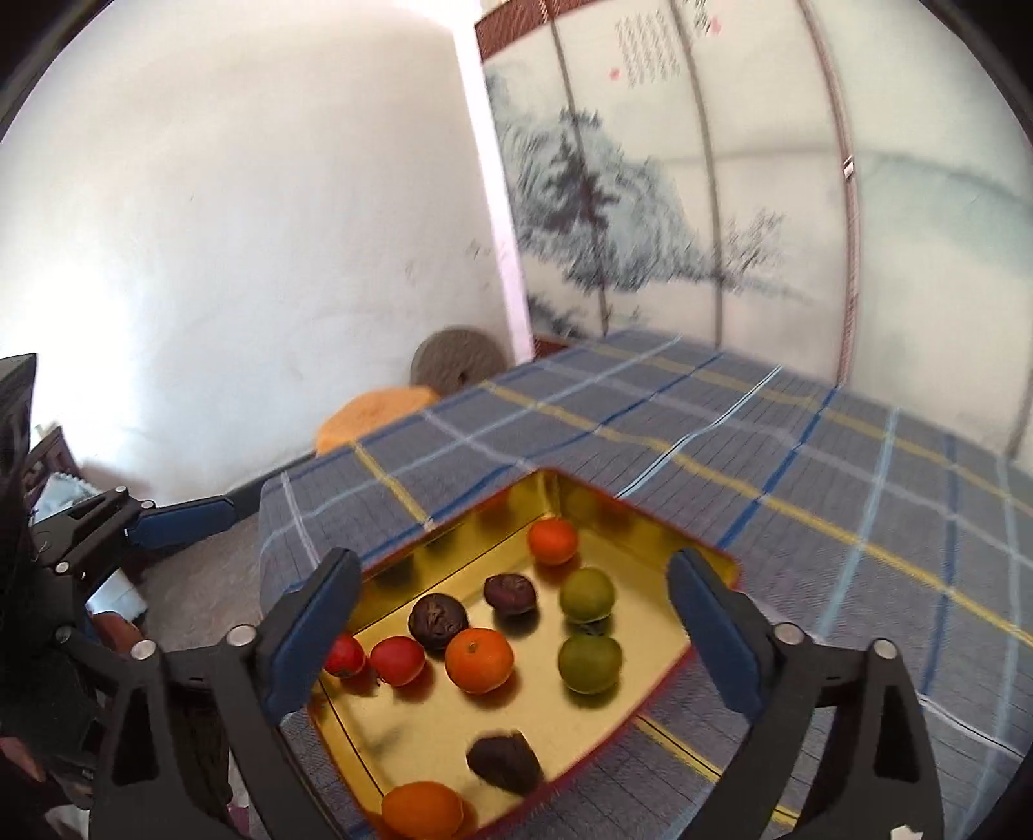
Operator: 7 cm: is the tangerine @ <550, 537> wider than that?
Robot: nope
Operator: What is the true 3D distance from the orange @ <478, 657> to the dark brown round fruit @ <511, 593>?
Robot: 5.2 cm
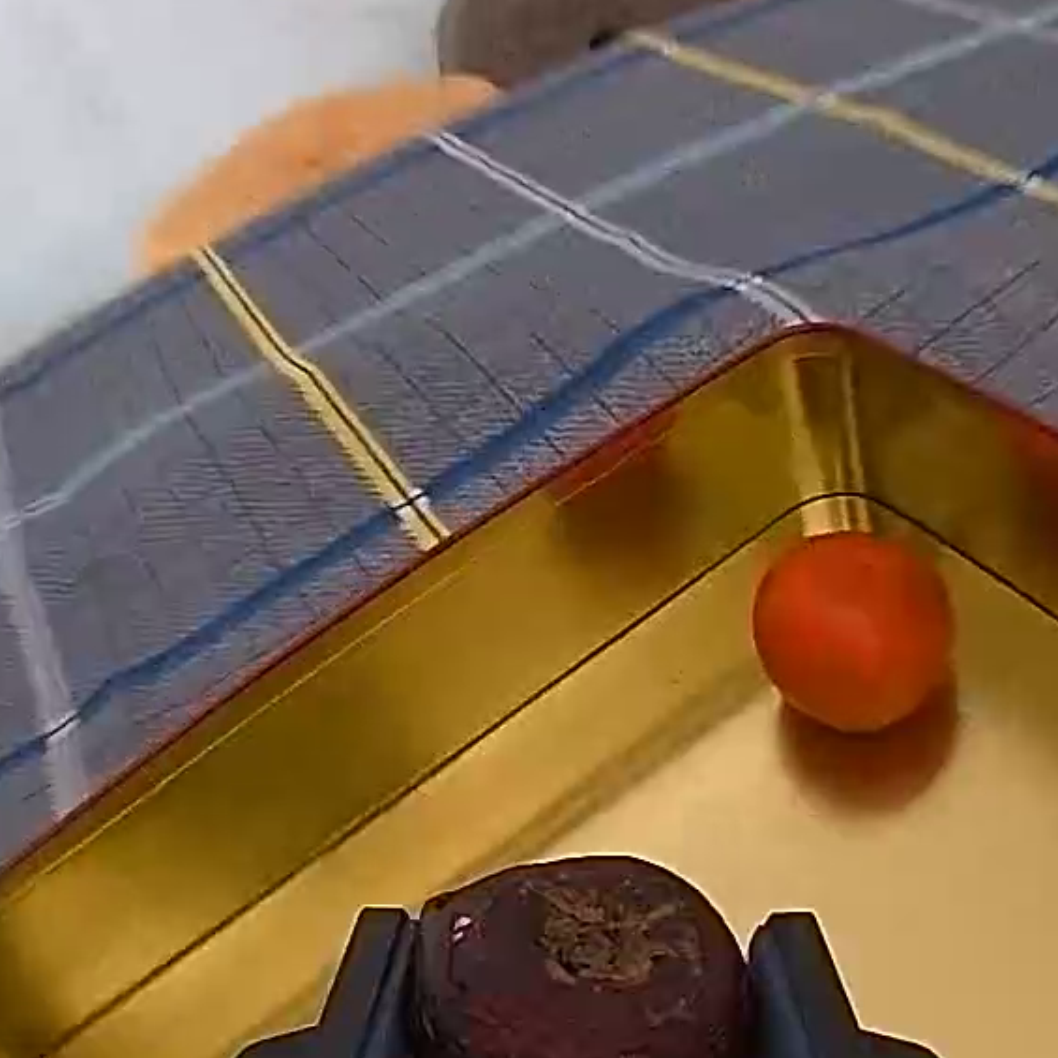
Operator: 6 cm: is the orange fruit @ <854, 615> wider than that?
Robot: nope
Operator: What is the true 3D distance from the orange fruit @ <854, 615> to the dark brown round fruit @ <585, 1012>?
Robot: 11.5 cm
